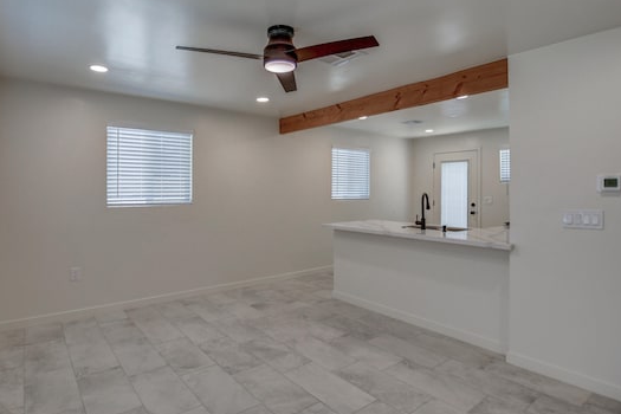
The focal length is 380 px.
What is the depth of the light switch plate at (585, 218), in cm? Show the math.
Edge pixels: (561, 219), (603, 219)
Actual span ≈ 29.4 cm
Apparent span = 603 - 561 = 42 px
Depth = focal length · actual span / apparent span = 380 · 29.4 / 42 = 266.0 cm
